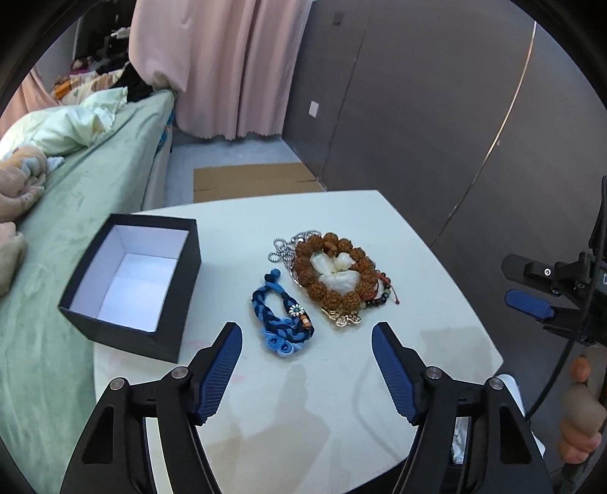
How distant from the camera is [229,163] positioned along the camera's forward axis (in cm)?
123.8

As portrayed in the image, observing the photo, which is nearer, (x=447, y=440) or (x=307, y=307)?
(x=447, y=440)

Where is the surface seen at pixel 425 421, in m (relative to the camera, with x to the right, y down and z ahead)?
(0.035, 0.045, 0.049)

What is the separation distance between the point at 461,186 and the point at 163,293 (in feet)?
2.358

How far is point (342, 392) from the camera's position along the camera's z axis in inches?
6.91

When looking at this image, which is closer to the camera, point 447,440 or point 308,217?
point 447,440

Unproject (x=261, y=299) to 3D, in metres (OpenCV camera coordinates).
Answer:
(-0.041, 0.033, 0.215)

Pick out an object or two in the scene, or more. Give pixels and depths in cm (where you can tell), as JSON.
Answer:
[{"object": "white table", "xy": [436, 342], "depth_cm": 22.2}, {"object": "bed", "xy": [76, 236]}]

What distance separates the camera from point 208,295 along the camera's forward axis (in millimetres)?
211

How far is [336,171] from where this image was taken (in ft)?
3.553

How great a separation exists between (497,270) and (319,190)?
0.945m

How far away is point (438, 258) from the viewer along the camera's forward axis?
0.661 metres

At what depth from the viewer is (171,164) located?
1.150 metres

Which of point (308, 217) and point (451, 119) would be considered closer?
point (308, 217)

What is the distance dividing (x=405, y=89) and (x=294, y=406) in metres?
0.913

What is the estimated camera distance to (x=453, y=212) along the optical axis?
57.9 cm

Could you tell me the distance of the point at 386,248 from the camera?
0.307 meters

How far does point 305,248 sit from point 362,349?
120 mm
